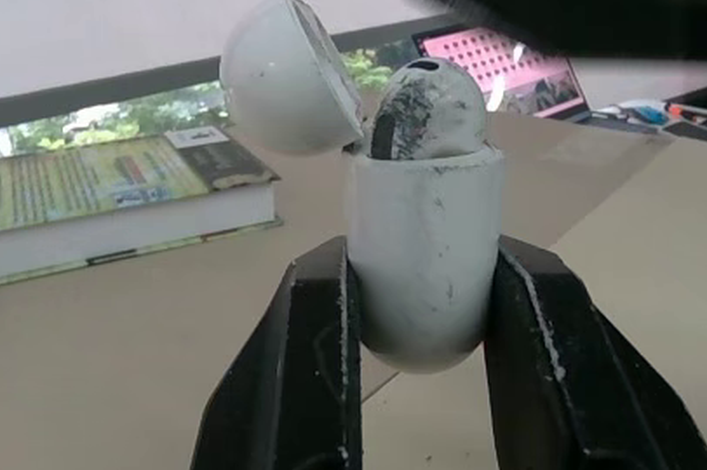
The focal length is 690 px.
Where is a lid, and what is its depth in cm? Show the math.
Pixel: (289, 73)
Edges: (249, 14), (318, 151)
Size in the image = √((318 - 249)² + (151 - 14)²) = 153 px
Physical size ≈ 1.9 cm
Depth = focal length · physical size / size in the image = 690 · 1.9 / 153 = 8.6 cm
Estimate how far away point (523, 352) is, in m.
0.071
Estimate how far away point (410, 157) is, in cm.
7.9
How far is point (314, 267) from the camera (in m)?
0.082
